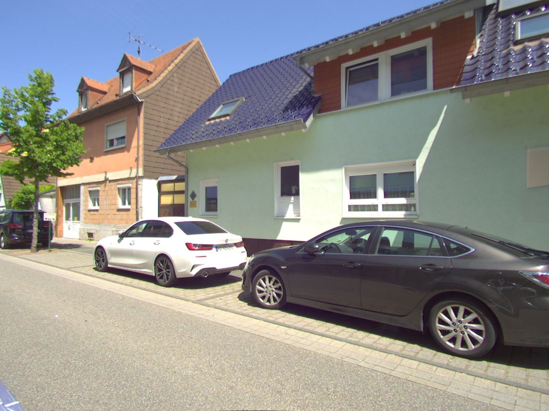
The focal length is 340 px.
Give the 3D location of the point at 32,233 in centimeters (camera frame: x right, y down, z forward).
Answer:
(-1064, 119, 1448)

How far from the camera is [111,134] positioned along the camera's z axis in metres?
17.7

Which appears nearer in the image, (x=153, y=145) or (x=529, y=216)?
(x=529, y=216)

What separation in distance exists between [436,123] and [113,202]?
15247mm

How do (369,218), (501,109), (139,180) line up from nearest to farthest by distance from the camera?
(501,109) < (369,218) < (139,180)

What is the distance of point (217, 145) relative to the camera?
11.8 meters

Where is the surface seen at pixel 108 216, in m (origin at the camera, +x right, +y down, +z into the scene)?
(-8.72, 0.58, 17.54)

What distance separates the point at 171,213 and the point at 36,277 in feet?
25.6

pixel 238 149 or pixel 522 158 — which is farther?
pixel 238 149

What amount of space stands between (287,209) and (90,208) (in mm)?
13448

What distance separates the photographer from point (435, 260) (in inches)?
193

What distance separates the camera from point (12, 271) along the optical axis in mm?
9222

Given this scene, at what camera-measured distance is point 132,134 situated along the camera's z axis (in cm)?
1635

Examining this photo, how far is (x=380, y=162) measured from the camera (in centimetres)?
924

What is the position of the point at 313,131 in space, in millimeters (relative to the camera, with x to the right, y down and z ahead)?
(1189, -2209, 10492)

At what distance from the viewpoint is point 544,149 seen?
7355mm

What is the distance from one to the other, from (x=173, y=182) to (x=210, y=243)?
9794 millimetres

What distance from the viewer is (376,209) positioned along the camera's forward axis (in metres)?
9.48

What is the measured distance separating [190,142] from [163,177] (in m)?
4.79

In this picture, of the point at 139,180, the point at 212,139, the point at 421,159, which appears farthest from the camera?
the point at 139,180

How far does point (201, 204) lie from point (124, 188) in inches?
227

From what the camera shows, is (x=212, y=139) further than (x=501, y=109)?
Yes

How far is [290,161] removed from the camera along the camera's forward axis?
10933 millimetres
